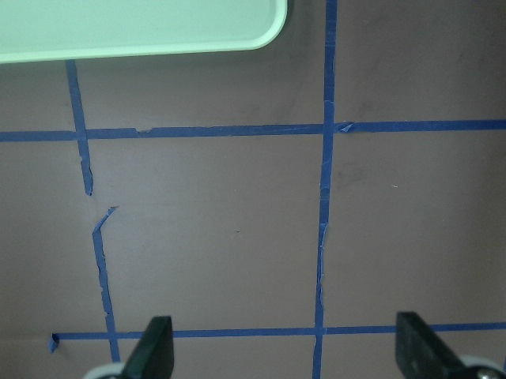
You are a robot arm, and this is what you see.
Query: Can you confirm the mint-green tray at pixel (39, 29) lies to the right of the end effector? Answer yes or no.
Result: no
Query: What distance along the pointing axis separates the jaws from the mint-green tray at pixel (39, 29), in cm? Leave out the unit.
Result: 19.0
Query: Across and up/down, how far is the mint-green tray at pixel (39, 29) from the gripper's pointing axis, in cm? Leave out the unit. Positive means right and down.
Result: [-20.9, -18.6]
